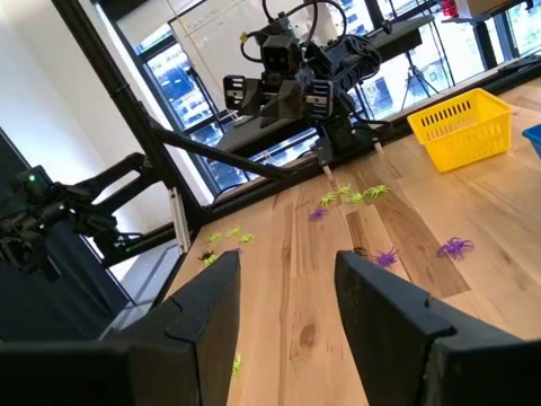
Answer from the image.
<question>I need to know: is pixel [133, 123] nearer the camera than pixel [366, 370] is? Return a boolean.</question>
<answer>False</answer>
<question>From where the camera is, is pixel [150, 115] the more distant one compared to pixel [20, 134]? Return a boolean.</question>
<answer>False</answer>
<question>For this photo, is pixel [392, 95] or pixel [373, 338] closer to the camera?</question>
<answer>pixel [373, 338]</answer>
